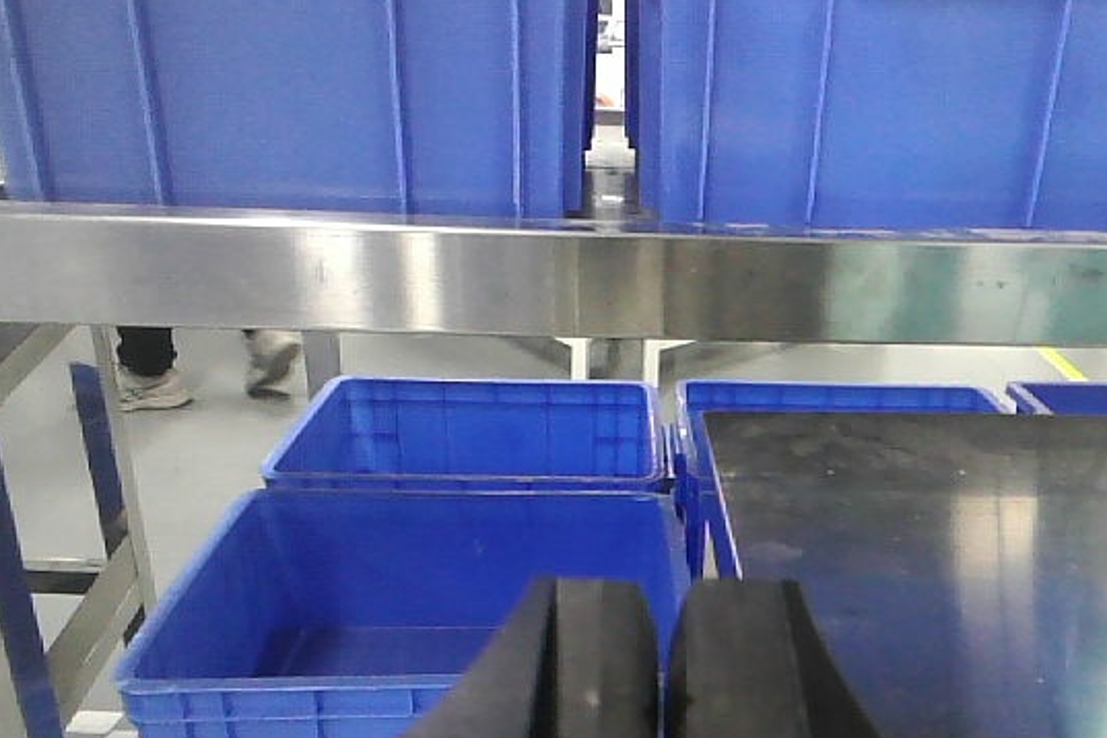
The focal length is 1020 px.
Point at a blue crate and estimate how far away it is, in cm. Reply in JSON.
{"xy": [330, 613], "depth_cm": 104.5}
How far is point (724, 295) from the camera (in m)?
0.57
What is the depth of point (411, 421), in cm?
132.7
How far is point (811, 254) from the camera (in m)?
0.56
